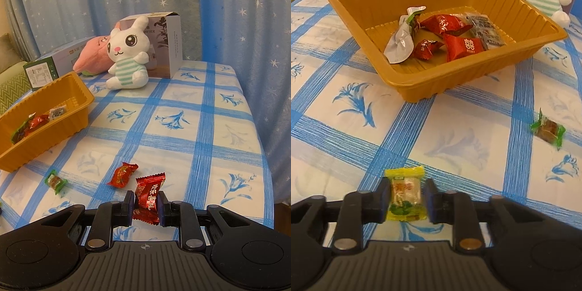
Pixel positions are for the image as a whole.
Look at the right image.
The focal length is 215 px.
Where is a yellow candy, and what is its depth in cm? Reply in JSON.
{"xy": [405, 197], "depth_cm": 14.3}
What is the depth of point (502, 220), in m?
0.072
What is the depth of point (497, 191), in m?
0.173
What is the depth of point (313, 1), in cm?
36.5
